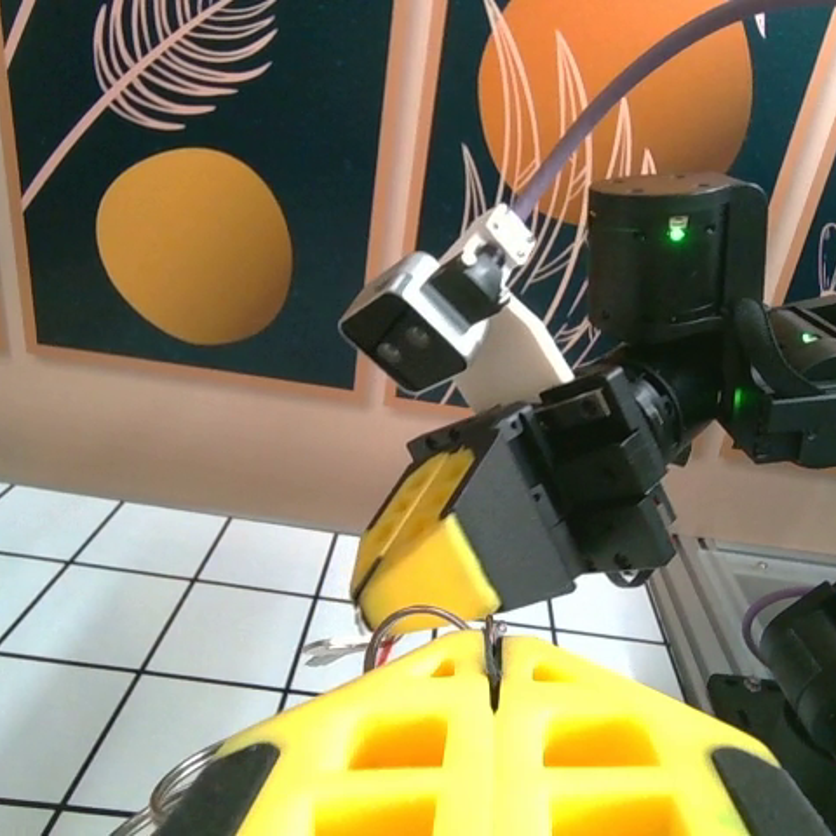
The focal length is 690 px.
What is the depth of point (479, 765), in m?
0.062
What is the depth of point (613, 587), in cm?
65.3
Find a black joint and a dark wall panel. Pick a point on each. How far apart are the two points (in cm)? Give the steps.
Black joint: at (674, 229), depth ≈ 26.1 cm
Dark wall panel: at (195, 244), depth ≈ 62.7 cm
Difference across the image ≈ 34.5 cm
Depth difference = 62.7 - 26.1 = 36.6 cm
Total distance = √(difference across the image² + depth difference²) = √(34.5² + 36.6²) = 50.3 cm
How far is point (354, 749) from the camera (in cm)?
7.1
